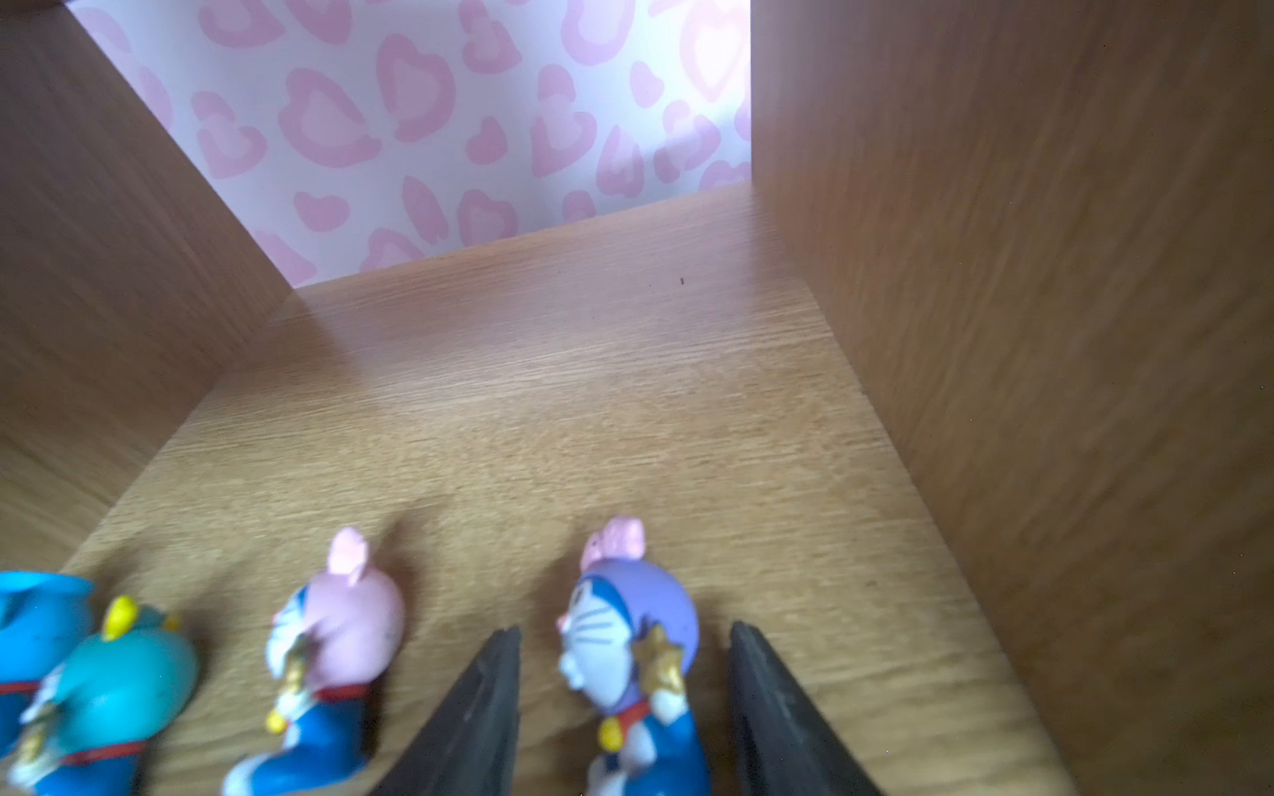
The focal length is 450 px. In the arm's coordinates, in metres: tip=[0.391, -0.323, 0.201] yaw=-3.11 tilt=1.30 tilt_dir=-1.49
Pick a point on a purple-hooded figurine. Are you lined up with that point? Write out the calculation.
Purple-hooded figurine: at (631, 641)
Spot straight below the gripper: (623, 648)
Offset right in the picture ≈ 0.004 m
Offset up in the picture ≈ -0.004 m
Picture right, in the arm's axes = (cos(yaw), sin(yaw)) = (cos(-3.11), sin(-3.11)) = (-1.000, -0.032)
Picture up, in the arm's axes = (-sin(yaw), cos(yaw)) = (0.032, -1.000)
Move = offset right * picture right + offset up * picture up = 0.004 * (-1.000, -0.032) + (-0.004) * (0.032, -1.000) = (-0.004, 0.004) m
Goal = tip + move = (0.391, -0.323) + (-0.004, 0.004) = (0.387, -0.319) m
Distance to move = sqrt((-0.004)^2 + 0.004^2) = 0.006 m
Lined up (within 0.02 m)? 0.006 < 0.02, so yes
